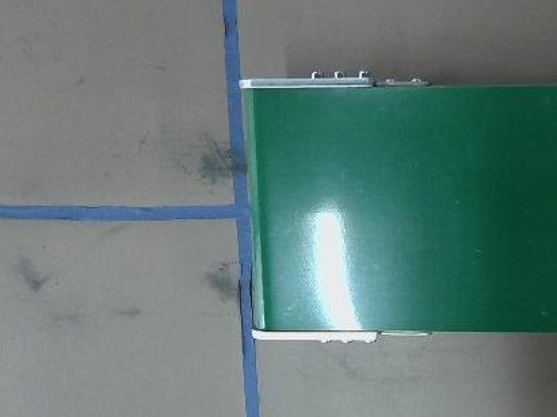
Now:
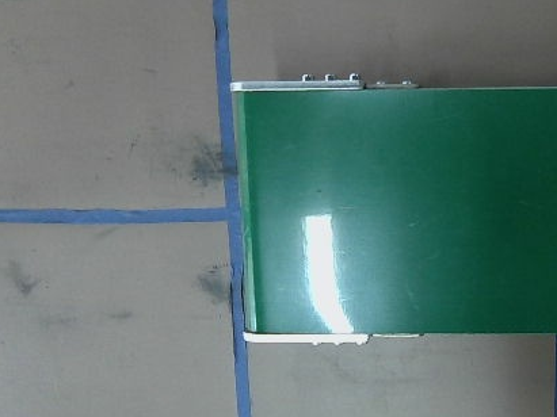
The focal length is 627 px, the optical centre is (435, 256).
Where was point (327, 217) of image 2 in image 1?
[337, 215]
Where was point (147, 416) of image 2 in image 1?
[155, 412]
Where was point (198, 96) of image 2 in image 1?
[208, 94]
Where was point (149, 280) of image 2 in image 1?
[158, 278]
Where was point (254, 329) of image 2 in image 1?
[262, 327]
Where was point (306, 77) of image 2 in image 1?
[316, 75]
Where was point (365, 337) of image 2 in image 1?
[373, 335]
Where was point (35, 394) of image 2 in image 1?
[45, 390]
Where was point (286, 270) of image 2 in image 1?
[295, 268]
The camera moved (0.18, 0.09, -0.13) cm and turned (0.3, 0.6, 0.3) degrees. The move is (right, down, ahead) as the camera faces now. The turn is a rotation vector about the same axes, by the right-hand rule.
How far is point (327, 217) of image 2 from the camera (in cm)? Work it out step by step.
Match in image 1: (337, 215)
Lens distortion: small
Without the rotation = (337, 215) rotated by (-0.3, -0.6, -0.3) degrees = (330, 219)
Disparity in x = 330 - 327 = 3 px, too small to triangulate
Depth by eye ≈ 38.8 cm
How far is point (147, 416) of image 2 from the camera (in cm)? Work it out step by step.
Match in image 1: (155, 412)
Lens distortion: small
Without the rotation = (155, 412) rotated by (-0.3, -0.6, -0.3) degrees = (148, 418)
Disparity in y = 418 - 416 = 2 px, too small to triangulate
Depth by eye ≈ 48.7 cm
